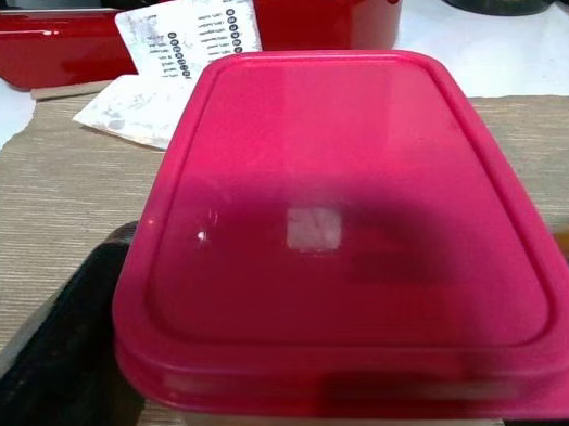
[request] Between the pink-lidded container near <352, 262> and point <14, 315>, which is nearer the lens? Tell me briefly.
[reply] The pink-lidded container near <352, 262>.
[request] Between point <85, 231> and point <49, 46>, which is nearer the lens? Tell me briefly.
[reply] Point <85, 231>.
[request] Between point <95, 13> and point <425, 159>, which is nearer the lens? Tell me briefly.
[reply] Point <425, 159>.
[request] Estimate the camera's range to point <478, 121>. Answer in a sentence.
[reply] Point <478, 121> sits about 0.083 m away.
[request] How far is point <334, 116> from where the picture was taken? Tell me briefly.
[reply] Depth: 0.088 m.
